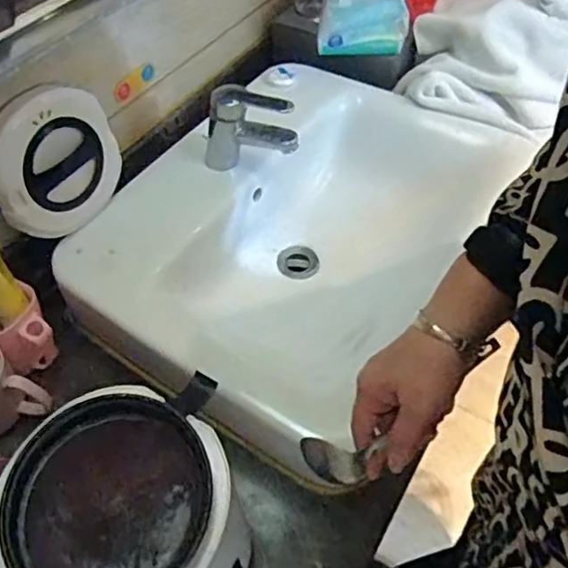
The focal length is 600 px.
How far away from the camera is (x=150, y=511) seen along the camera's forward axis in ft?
1.49

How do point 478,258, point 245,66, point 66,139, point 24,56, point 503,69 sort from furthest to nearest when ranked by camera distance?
point 245,66 > point 503,69 > point 66,139 > point 24,56 > point 478,258

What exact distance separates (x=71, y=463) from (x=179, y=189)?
403mm

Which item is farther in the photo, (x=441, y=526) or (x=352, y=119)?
(x=441, y=526)

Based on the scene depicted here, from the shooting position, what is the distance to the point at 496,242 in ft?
1.47

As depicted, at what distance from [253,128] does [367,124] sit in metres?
0.21

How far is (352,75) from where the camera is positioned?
910mm

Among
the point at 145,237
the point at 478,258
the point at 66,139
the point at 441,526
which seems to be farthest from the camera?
the point at 441,526

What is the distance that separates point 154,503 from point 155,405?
7.5 cm

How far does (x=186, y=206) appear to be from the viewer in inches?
30.09

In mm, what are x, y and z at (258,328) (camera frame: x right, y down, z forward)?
(-32, 49, 720)

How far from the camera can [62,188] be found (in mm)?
675

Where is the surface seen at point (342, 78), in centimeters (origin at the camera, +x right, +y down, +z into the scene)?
(8.9, -31.9, 90.1)

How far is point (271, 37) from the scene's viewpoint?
0.97m

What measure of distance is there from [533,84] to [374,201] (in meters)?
0.27

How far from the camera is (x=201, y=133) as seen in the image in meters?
0.80

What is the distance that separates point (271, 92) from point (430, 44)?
0.846 ft

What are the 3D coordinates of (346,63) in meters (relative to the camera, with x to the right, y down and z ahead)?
(0.097, -0.347, 0.912)

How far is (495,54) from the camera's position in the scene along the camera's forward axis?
86.1cm

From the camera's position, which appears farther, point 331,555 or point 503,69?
point 503,69

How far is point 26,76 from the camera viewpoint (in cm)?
59.5

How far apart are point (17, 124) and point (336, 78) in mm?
494

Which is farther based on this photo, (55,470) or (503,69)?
(503,69)
